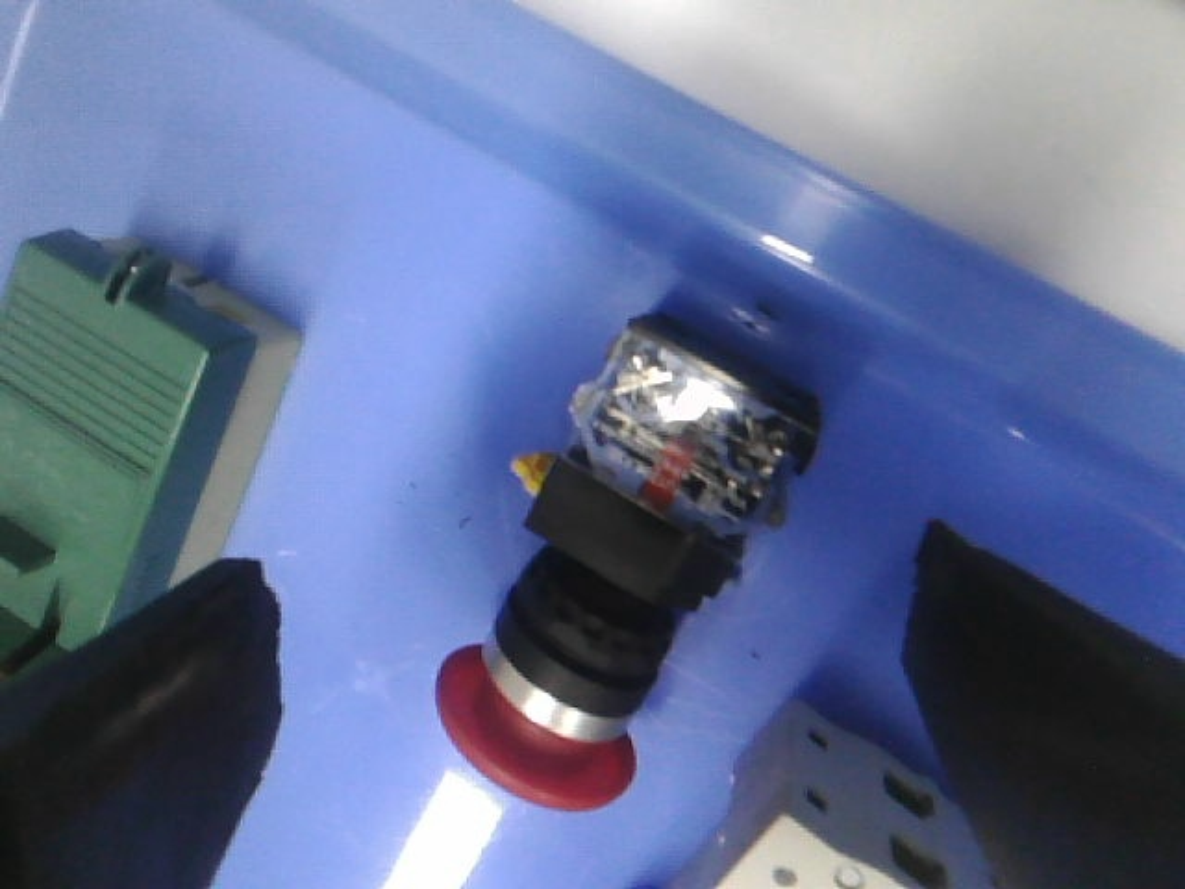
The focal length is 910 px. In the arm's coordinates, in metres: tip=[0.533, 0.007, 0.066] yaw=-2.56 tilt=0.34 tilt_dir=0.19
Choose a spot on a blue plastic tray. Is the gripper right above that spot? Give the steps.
Blue plastic tray: at (434, 180)
Going straight down, the gripper lands at: (632, 600)
Offset right in the picture ≈ -0.046 m
Offset up in the picture ≈ 0.060 m
Picture right, in the arm's axes = (cos(yaw), sin(yaw)) = (cos(-2.56), sin(-2.56)) = (-0.836, -0.549)
Picture up, in the arm's axes = (-sin(yaw), cos(yaw)) = (0.549, -0.836)
Move = offset right × picture right + offset up × picture up = -0.046 × (-0.836, -0.549) + 0.060 × (0.549, -0.836) = (0.071, -0.025) m
Goal = tip + move = (0.533, 0.007) + (0.071, -0.025) = (0.604, -0.018) m
Distance to move = √(0.071² + (-0.025)²) = 0.075 m
Lined up (within 0.02 m)? 0.075 ≥ 0.02, so no
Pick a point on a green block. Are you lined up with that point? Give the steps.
Green block: at (121, 375)
Going straight down, the gripper lands at: (632, 600)
Offset right in the picture ≈ -0.084 m
Offset up in the picture ≈ 0.027 m
Picture right, in the arm's axes = (cos(yaw), sin(yaw)) = (cos(-2.56), sin(-2.56)) = (-0.836, -0.549)
Picture up, in the arm's axes = (-sin(yaw), cos(yaw)) = (0.549, -0.836)
Move = offset right × picture right + offset up × picture up = -0.084 × (-0.836, -0.549) + 0.027 × (0.549, -0.836) = (0.085, 0.024) m
Goal = tip + move = (0.533, 0.007) + (0.085, 0.024) = (0.618, 0.031) m
Distance to move = √(0.085² + 0.024²) = 0.088 m
Lined up (within 0.02 m)? 0.088 ≥ 0.02, so no
